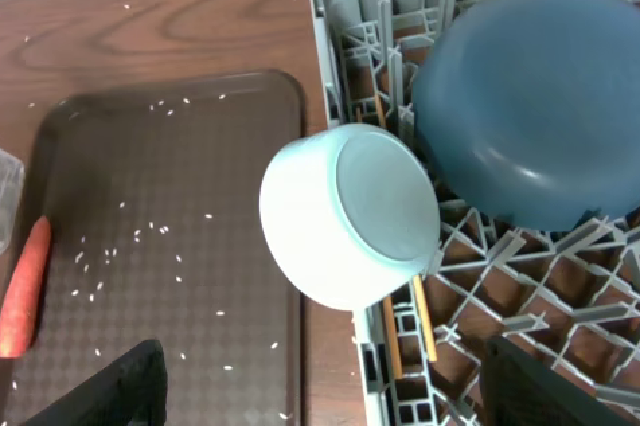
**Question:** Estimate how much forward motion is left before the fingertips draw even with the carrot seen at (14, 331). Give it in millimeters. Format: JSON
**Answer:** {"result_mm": 244}

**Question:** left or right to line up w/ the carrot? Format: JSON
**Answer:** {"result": "left"}

